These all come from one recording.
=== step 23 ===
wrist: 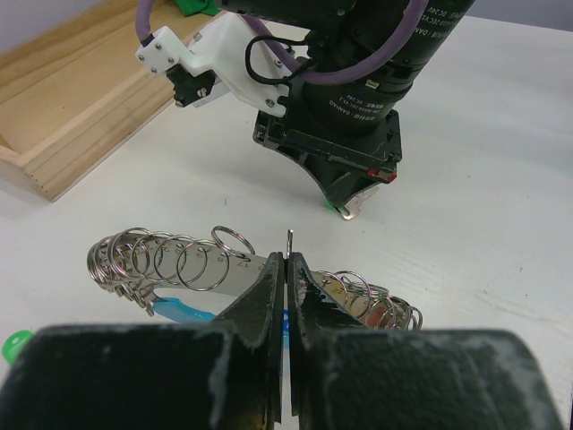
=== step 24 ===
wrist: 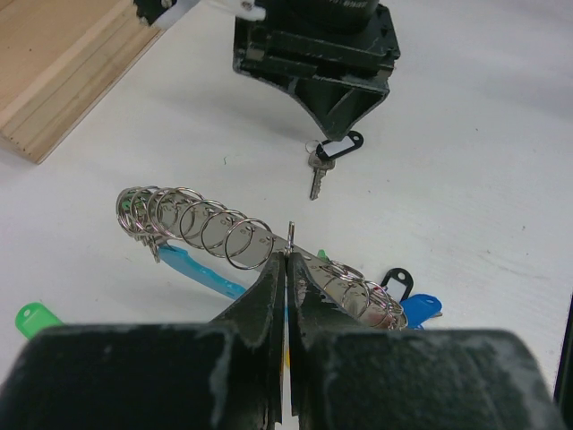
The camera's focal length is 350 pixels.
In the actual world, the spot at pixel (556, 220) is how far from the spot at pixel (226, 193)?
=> 281 mm
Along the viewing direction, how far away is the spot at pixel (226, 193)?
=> 314 mm
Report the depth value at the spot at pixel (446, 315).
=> 258 mm
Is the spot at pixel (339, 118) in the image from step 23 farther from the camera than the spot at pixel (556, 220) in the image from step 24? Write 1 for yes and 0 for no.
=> 0
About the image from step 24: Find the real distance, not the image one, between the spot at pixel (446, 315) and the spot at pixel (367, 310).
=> 130 mm
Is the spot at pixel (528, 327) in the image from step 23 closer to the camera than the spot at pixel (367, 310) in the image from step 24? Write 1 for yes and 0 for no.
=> 0
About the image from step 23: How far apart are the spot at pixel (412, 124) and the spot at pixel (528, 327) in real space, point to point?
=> 239 mm
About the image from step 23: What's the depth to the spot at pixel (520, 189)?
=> 332 mm
